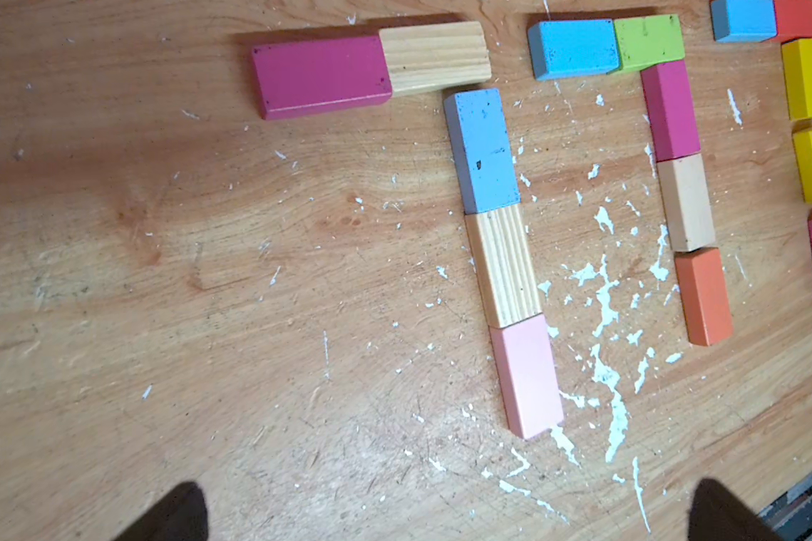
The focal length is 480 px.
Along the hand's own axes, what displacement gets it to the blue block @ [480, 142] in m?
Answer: 0.018 meters right, 0.013 meters up and 0.186 meters forward in the hand's frame.
